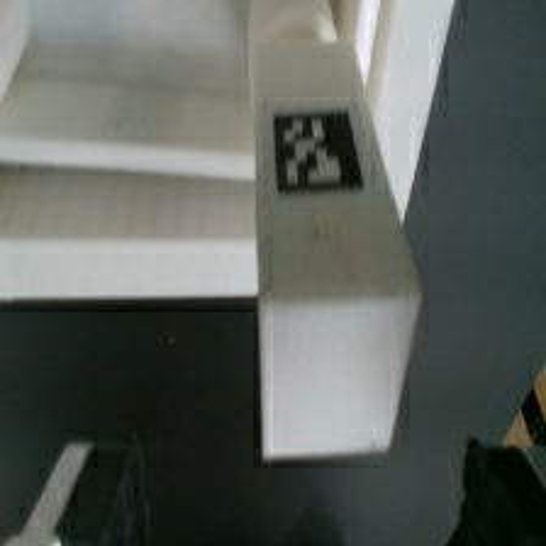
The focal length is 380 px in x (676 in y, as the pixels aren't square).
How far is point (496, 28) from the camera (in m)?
0.165
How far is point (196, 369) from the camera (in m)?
0.243
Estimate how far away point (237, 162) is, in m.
0.151
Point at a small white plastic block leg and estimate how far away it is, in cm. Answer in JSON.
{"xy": [340, 296], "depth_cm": 7.3}
